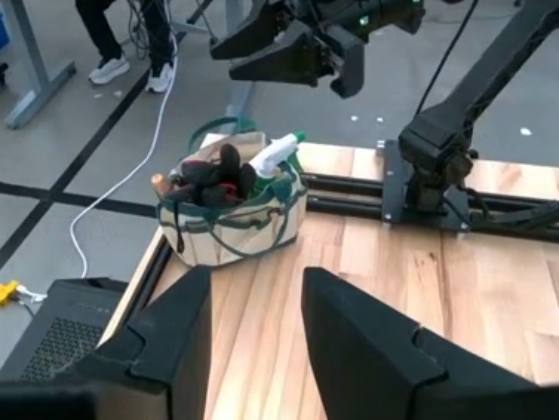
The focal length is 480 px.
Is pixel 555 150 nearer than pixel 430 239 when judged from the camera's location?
No

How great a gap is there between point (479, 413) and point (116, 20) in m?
3.530

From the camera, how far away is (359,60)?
412 mm

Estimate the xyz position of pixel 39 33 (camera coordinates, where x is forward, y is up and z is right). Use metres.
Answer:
(3.442, 1.353, -1.832)

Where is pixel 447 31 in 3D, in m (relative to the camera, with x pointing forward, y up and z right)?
(3.311, 1.172, 1.087)

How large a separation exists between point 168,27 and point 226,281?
2274 millimetres

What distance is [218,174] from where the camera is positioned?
1.968ft

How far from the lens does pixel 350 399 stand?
81mm

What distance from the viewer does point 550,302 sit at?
67.2cm

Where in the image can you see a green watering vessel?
(275, 156)

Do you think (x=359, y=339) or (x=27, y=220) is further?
(x=27, y=220)

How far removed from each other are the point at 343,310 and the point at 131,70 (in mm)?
3195

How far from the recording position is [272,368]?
588 mm

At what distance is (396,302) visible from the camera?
2.182ft

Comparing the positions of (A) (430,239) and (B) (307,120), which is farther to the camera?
(B) (307,120)

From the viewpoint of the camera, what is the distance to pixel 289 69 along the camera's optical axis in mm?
445

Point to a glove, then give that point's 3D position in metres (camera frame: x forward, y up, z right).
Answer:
[212,171], at (0.598, 0.048, -0.085)

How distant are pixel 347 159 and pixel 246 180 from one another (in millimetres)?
334

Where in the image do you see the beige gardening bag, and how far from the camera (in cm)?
[230,218], 61.4 cm

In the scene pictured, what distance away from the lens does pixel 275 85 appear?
2.798m
